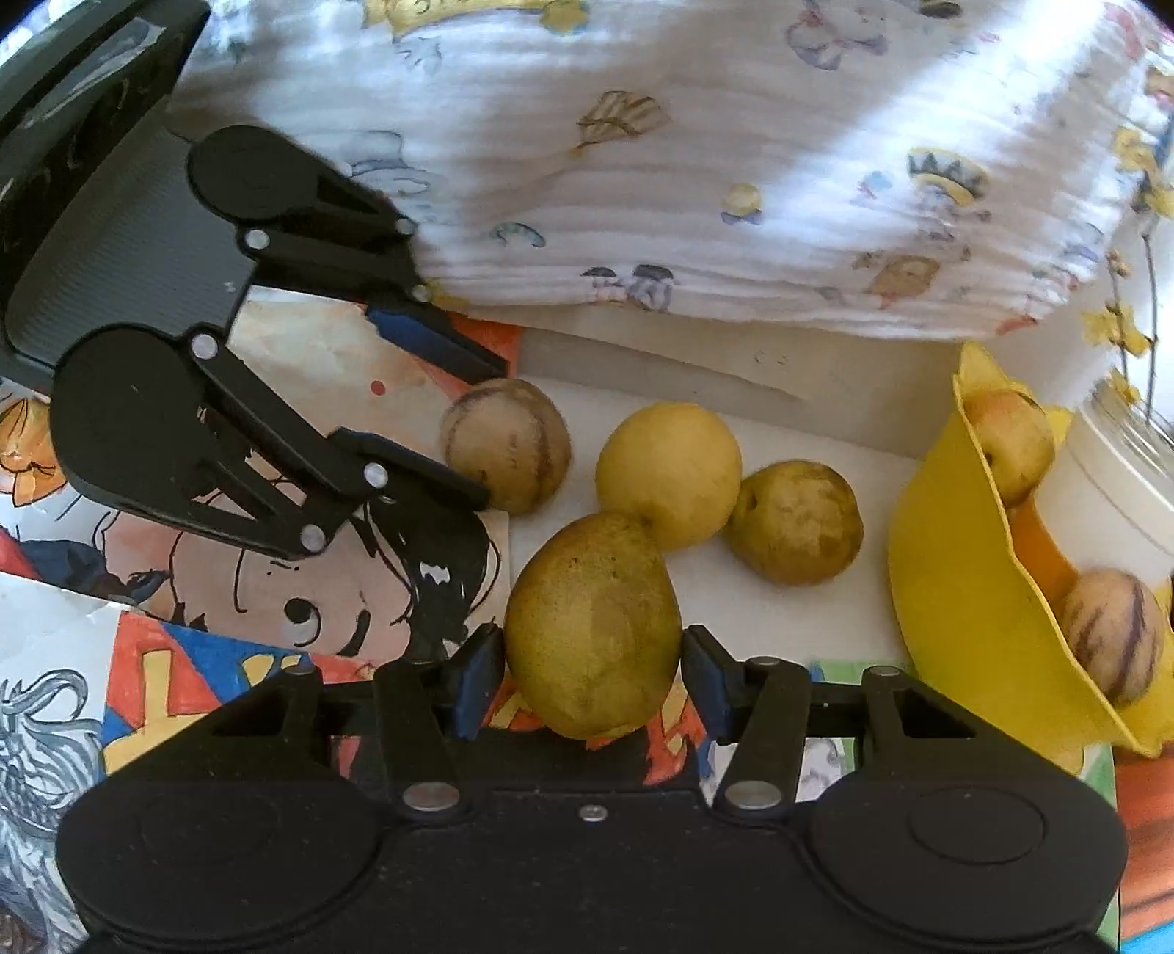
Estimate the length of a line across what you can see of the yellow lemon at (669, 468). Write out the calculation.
Actual size ≈ 5.1 cm
Opposite edges: (615, 430), (733, 513)
Apparent size = √((733 - 615)² + (513 - 430)²) = 144 px
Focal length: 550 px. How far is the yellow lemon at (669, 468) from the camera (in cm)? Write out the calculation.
Depth = focal length · actual size / apparent size = 550 · 5.1 / 144 = 19.5 cm
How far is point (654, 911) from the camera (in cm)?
3.8
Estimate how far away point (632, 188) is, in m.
0.161
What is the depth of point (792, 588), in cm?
22.2
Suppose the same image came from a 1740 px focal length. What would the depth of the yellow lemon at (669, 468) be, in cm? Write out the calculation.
Depth = focal length · actual size / apparent size = 1740 · 5.1 / 144 = 61.6 cm
